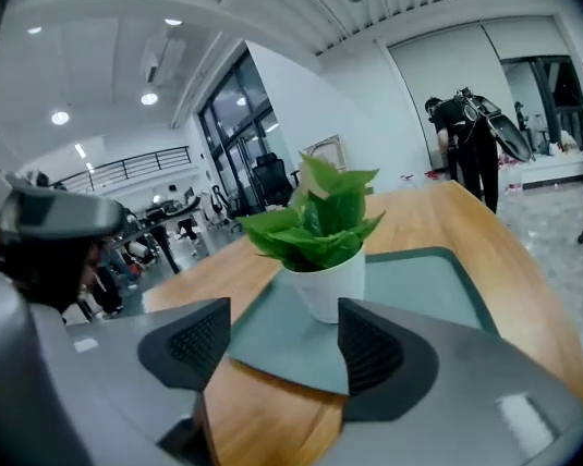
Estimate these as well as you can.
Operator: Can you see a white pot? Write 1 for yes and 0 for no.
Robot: 1
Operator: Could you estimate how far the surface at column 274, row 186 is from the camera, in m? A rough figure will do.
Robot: About 2.6 m.
